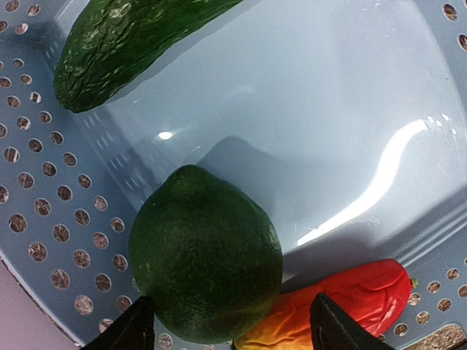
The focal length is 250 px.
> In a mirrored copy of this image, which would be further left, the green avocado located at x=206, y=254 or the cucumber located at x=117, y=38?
the green avocado
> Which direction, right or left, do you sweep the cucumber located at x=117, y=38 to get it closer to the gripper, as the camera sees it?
right
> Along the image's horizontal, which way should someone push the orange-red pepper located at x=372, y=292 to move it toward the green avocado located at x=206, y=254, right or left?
left
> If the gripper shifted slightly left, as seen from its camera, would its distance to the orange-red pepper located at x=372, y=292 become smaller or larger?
larger
